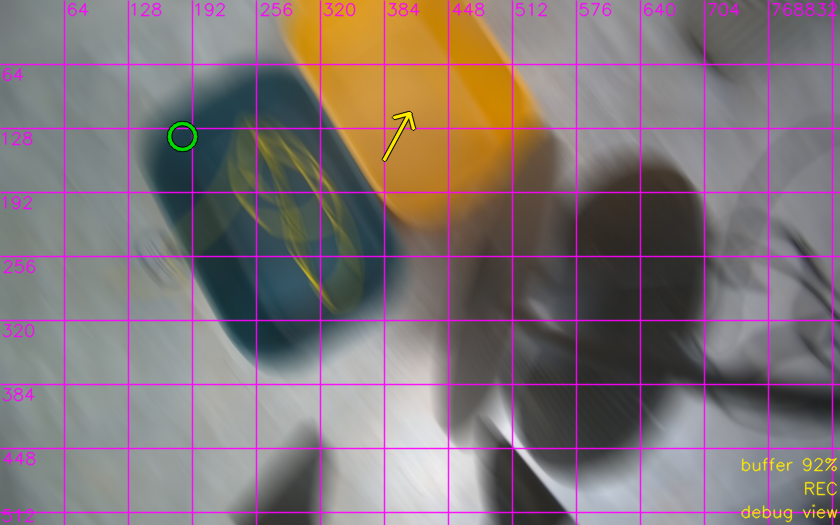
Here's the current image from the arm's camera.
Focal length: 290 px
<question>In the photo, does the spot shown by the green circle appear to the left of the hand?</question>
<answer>Yep</answer>
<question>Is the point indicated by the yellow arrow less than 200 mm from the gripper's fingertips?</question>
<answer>Nope</answer>
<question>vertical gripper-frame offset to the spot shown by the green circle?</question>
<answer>77 mm up</answer>
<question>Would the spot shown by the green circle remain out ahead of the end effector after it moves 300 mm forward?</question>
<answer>Nope</answer>
